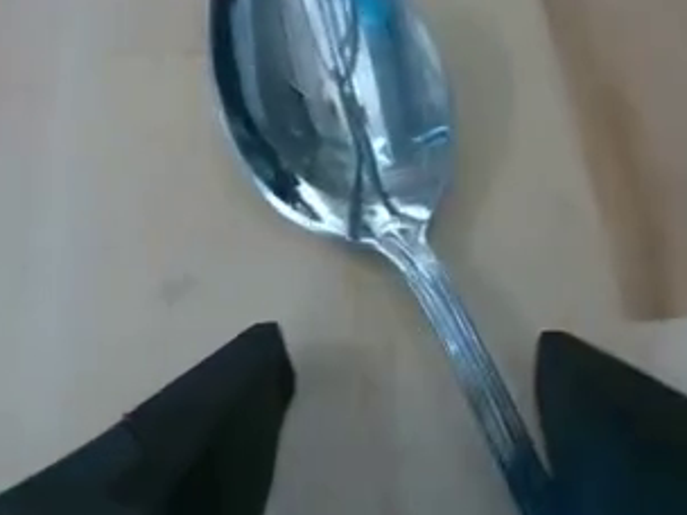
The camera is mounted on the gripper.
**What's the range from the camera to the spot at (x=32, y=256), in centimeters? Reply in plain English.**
The spot at (x=32, y=256) has a depth from the camera of 10.1 cm.

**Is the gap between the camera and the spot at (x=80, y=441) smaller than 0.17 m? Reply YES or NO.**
YES.

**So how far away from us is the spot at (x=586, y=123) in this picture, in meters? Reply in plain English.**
The z-distance from the camera to the spot at (x=586, y=123) is 0.114 m.

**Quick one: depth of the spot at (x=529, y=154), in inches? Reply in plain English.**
The depth of the spot at (x=529, y=154) is 4.3 in.

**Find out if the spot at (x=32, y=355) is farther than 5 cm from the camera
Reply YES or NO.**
YES.

